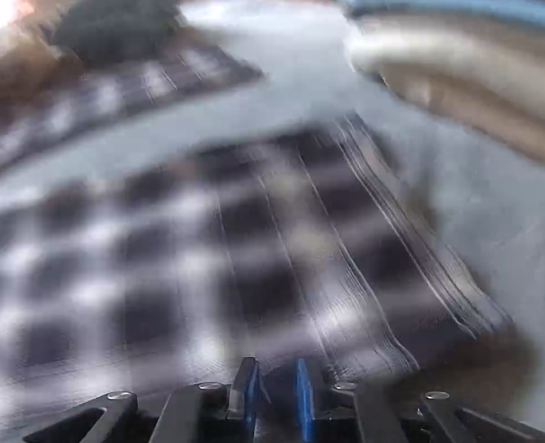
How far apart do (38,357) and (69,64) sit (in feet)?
1.831

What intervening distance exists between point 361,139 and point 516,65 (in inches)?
5.19

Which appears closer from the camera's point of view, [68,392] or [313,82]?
[68,392]

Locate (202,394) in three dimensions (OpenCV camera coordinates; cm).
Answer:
(-1.6, 3.8, 8.4)

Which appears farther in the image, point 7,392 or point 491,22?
point 491,22

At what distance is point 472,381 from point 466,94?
23.1 centimetres

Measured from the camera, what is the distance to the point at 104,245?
23.7cm

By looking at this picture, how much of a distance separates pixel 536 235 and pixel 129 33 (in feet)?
2.046

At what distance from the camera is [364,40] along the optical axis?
363 millimetres

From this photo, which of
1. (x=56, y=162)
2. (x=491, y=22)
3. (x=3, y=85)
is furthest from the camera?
(x=3, y=85)

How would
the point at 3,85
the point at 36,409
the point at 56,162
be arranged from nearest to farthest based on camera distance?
the point at 36,409, the point at 56,162, the point at 3,85

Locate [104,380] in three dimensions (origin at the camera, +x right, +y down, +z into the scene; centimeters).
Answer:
(-7.6, 7.0, 16.5)

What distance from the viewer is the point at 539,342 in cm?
15.6

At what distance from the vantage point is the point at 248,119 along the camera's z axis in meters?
0.351

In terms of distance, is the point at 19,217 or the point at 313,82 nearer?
the point at 19,217

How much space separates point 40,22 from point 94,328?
65.5 centimetres

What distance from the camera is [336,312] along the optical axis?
18.1cm

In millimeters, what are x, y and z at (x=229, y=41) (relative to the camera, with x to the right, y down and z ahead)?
(-64, -270, 573)

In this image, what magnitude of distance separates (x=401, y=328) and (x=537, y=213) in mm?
140

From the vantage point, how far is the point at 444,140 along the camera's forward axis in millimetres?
304

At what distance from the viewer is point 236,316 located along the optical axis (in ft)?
0.613

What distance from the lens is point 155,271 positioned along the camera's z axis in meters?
0.216

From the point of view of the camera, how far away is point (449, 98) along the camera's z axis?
30.7cm
